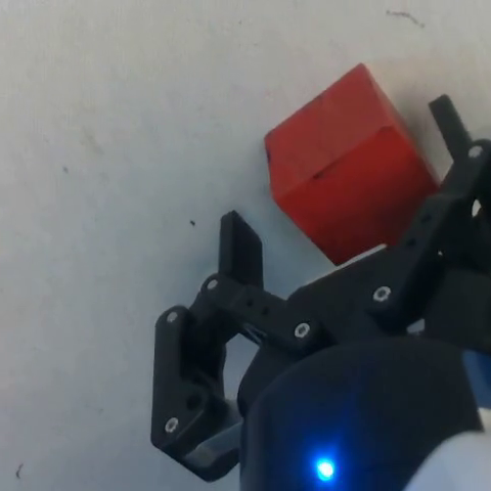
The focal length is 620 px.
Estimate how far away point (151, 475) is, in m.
0.40
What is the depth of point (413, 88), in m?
0.25
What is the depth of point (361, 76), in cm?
23.3
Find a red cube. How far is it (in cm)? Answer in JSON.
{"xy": [350, 176], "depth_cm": 21.2}
